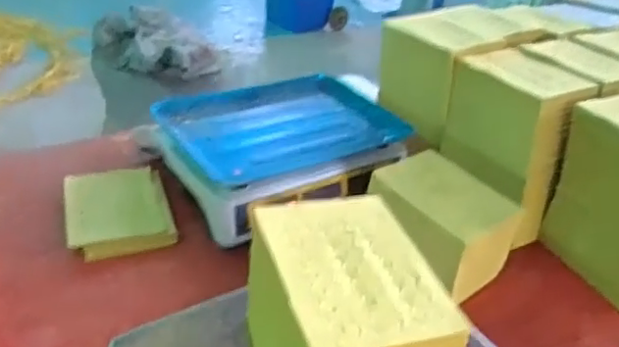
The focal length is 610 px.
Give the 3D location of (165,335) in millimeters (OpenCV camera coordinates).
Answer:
(-123, 139, 528)

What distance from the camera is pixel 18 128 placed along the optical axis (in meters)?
2.468

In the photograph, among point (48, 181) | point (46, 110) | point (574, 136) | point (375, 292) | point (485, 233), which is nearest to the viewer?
point (375, 292)

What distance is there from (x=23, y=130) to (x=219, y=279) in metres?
2.051

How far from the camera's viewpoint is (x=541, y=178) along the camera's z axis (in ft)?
2.613

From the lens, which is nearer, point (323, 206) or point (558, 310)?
point (323, 206)

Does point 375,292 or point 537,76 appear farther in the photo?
point 537,76

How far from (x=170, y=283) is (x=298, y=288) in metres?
0.338

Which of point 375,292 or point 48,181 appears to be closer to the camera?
point 375,292

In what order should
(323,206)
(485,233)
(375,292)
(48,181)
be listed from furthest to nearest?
(48,181), (485,233), (323,206), (375,292)

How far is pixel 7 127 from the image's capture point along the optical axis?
2470 mm

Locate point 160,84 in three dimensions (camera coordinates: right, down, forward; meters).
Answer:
(-0.456, -0.272, 1.857)

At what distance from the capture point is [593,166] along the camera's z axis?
2.408 ft

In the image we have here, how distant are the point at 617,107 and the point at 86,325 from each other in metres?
0.677

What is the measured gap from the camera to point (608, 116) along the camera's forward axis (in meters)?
0.721

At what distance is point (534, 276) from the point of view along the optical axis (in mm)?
778

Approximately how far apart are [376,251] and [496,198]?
0.306m

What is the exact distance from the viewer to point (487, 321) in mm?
733

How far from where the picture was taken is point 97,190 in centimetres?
83.4

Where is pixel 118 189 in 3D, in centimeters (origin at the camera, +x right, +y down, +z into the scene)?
(-26.2, 2.2, 83.8)

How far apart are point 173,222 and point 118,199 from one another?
8.6 centimetres

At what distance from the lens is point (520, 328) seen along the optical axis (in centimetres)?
71.0

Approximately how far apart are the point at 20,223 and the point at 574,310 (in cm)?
70.2
